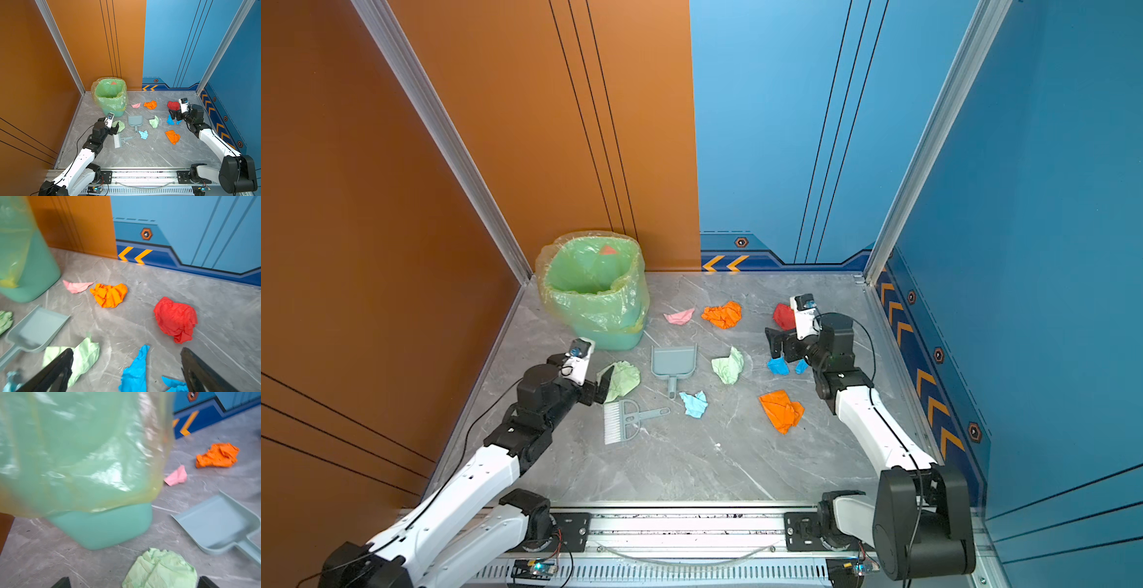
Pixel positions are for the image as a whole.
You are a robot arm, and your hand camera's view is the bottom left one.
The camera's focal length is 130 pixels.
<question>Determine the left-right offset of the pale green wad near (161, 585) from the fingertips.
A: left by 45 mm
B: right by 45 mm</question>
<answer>B</answer>
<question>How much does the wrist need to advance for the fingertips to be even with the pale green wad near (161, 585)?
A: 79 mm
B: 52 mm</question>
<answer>A</answer>
